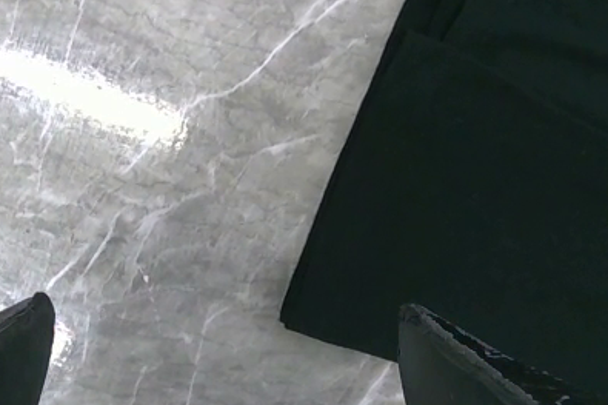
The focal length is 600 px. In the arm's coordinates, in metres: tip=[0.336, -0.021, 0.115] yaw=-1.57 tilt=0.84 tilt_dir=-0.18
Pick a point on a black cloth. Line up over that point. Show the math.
Black cloth: pixel (534, 185)
Going straight down, the gripper lands at: (185, 270)
Error right in the picture ≈ 0.157 m
Error up in the picture ≈ 0.039 m
Picture right, in the arm's axes = (cos(yaw), sin(yaw)) = (cos(-1.57), sin(-1.57)) = (0.001, -1.000)
Picture up, in the arm's axes = (-sin(yaw), cos(yaw)) = (1.000, 0.001)
Move = error right * picture right + error up * picture up = 0.157 * (0.001, -1.000) + 0.039 * (1.000, 0.001) = (0.039, -0.157) m
New position = tip + move = (0.336, -0.021) + (0.039, -0.157) = (0.375, -0.178) m
Length of the move = sqrt(0.039^2 + (-0.157)^2) = 0.162 m
Lined up already (within 0.02 m)? 0.162 >= 0.02, so no
